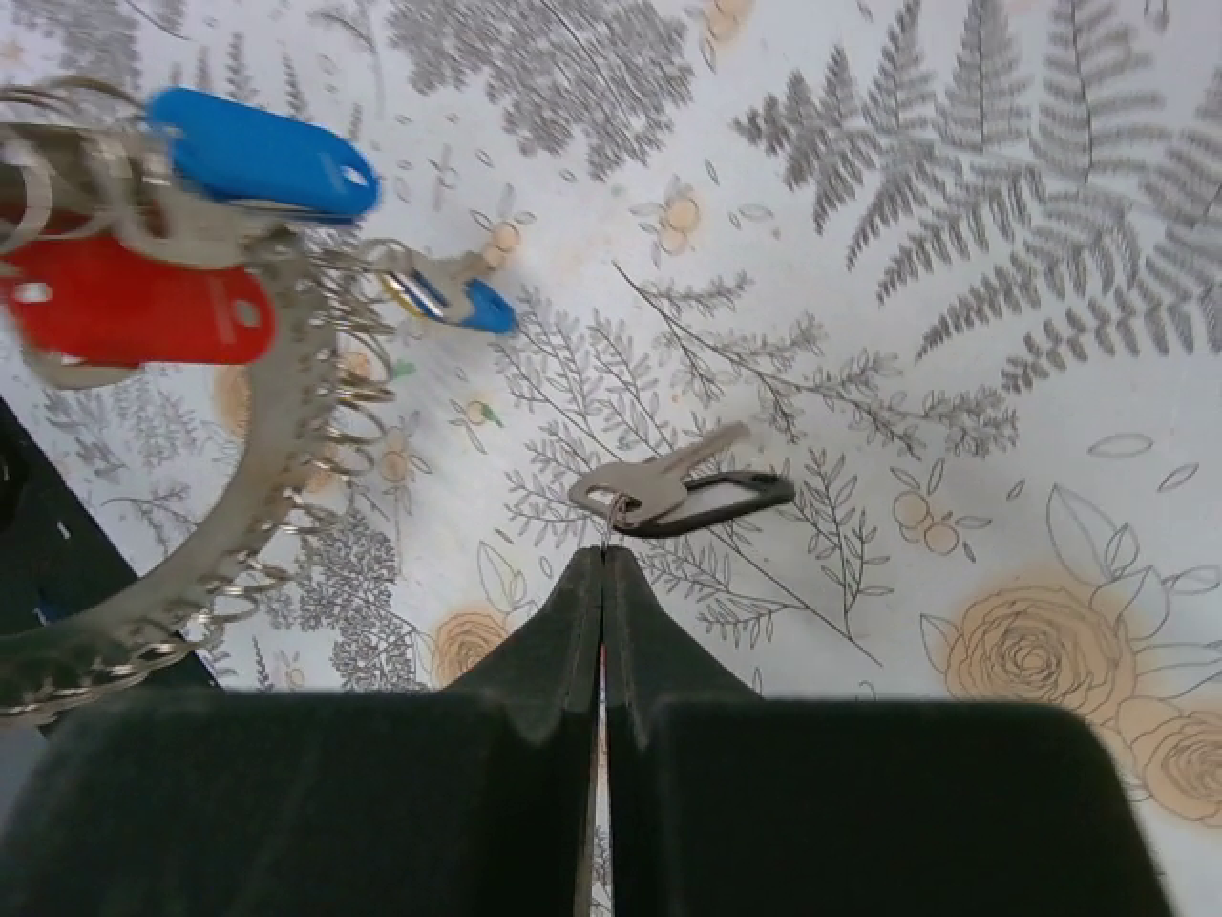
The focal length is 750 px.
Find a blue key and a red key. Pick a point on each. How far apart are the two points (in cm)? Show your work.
Blue key: at (235, 151), depth ≈ 13.2 cm
Red key: at (90, 300), depth ≈ 12.3 cm
Offset across the image ≈ 3.5 cm
Depth offset = 13.2 - 12.3 = 0.9 cm
Total distance = √(offset across the image² + depth offset²) = √(3.5² + 0.9²) = 3.6 cm
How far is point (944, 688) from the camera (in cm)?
19.7
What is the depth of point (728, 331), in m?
0.21
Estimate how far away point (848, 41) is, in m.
0.20
